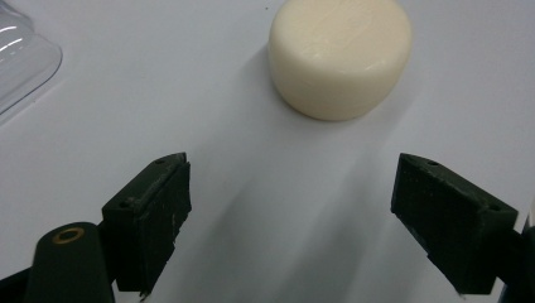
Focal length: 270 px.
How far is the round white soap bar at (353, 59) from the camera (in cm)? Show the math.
Physical size ≈ 5.8 cm
Opposite edges: (270, 59), (406, 59)
Size in pixels = 406 - 270 = 136 px
Depth = focal length · physical size / size in pixels = 270 · 5.8 / 136 = 11.5 cm
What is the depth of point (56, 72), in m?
0.16
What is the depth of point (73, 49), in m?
0.17
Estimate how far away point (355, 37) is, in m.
0.12
